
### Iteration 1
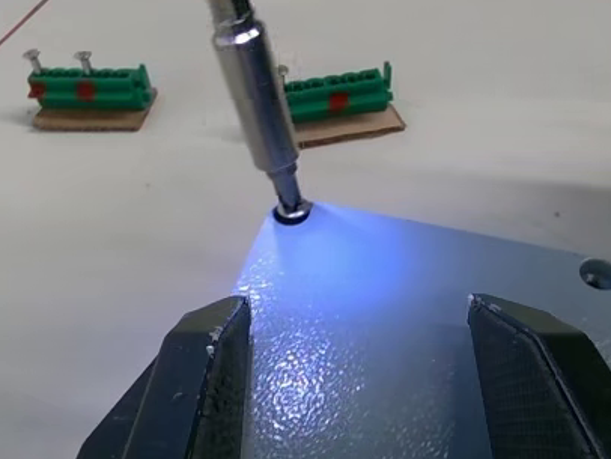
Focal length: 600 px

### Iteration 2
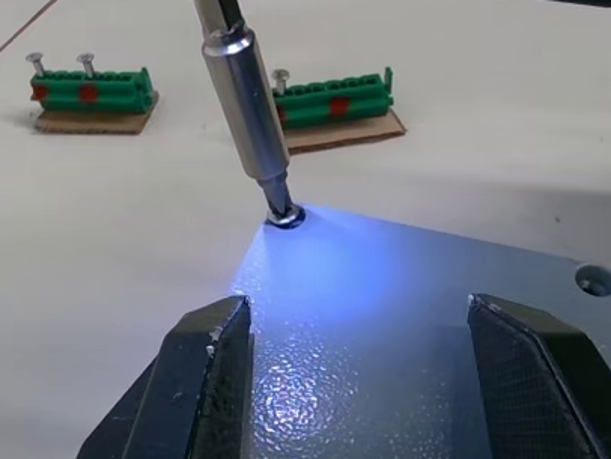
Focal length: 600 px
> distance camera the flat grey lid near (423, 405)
Approx. 9.2 cm.
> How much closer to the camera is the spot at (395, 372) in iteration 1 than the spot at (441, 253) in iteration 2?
2.3 cm.
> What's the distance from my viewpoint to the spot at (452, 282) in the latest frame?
Approx. 11.0 cm.
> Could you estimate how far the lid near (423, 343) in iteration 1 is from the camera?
Approx. 9.8 cm.
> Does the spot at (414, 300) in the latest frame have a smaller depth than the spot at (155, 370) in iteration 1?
No.
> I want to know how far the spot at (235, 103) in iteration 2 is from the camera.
Approx. 9.8 cm.
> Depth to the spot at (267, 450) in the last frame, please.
Approx. 8.8 cm.
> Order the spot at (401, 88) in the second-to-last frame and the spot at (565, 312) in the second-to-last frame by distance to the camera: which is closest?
The spot at (565, 312) in the second-to-last frame.
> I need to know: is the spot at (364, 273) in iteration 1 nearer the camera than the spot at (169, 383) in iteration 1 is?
No.
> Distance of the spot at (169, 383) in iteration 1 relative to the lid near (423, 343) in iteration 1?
Approx. 4.6 cm.
